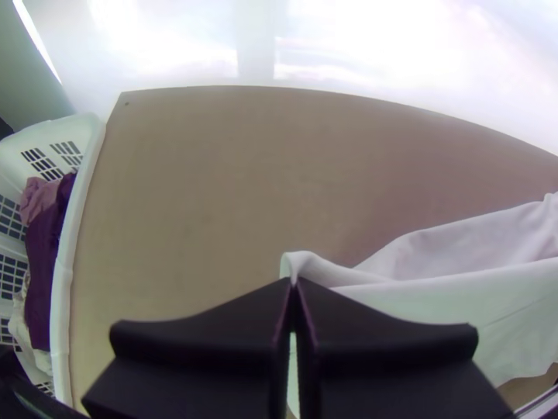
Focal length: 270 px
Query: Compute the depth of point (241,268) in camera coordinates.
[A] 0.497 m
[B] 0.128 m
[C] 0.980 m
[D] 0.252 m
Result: [D] 0.252 m
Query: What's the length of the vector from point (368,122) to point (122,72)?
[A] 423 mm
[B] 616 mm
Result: [B] 616 mm
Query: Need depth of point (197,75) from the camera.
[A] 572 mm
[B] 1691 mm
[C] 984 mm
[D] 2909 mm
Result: [A] 572 mm
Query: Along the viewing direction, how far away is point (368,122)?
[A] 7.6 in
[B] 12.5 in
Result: [B] 12.5 in
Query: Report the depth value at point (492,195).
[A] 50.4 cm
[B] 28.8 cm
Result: [B] 28.8 cm
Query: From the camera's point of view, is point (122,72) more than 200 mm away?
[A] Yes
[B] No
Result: [A] Yes
